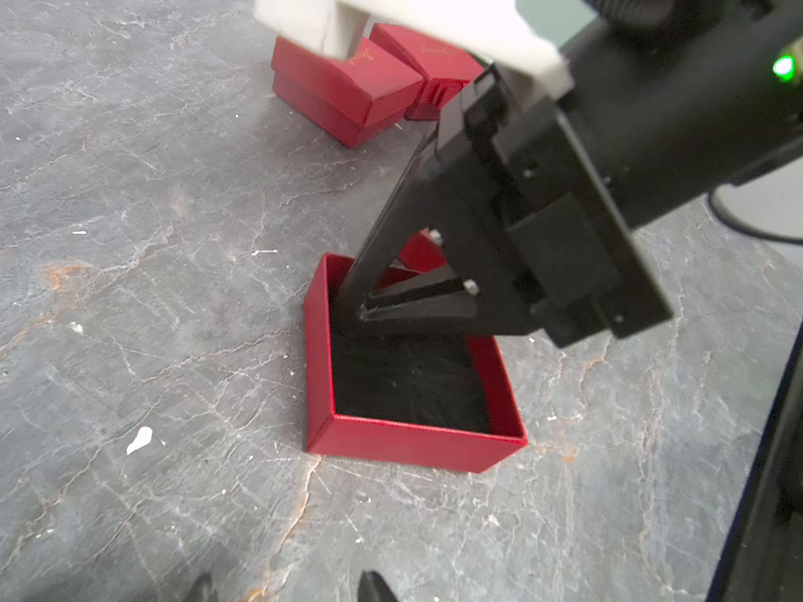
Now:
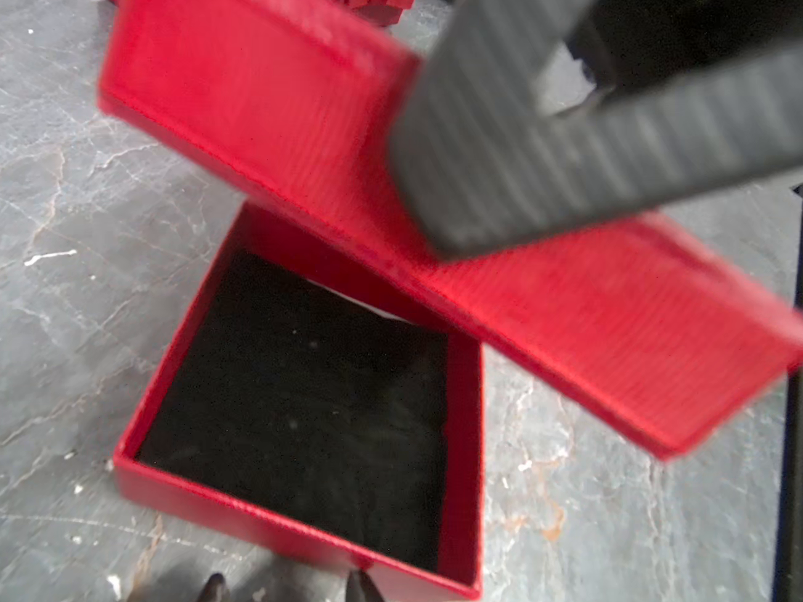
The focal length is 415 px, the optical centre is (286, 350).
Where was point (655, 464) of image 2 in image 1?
[648, 438]
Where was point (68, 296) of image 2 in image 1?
[275, 275]
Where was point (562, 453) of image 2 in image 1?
[579, 417]
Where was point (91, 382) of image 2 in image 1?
[292, 322]
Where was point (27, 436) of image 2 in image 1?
[264, 343]
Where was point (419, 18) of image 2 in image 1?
hidden
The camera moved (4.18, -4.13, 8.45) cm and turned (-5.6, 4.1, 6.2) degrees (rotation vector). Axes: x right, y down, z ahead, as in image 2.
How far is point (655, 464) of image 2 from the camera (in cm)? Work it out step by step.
In image 1: (648, 438)
Lens distortion: small
Corrected for the turn = (648, 438) rotated by (5.6, -4.1, -6.2) degrees = (600, 357)
Shift in y = 357 - 464 = -107 px
Pixels from centre = 357 - 350 = 7 px
Depth = (focal length × move down - pixels from centre × move ahead) / shift = (415 × (-4.13) - 7 × 8.45) / (-107) = (-1713.95 - 59.15) / (-107) = -1773.1 / (-107) = 16.6 cm
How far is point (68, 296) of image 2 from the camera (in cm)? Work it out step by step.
In image 1: (275, 275)
Lens distortion: small
Corrected for the turn = (275, 275) rotated by (5.6, -4.1, -6.2) degrees = (234, 235)
Shift in x = 234 - 68 = 166 px
Pixels from centre = 234 - 286 = -52 px
Depth = (focal length × move right - pixels from centre × move ahead) / shift = (415 × 4.18 - (-52) × 8.45) / 166 = (1734.7 - (-439.4)) / 166 = 2174.1 / 166 = 13.1 cm
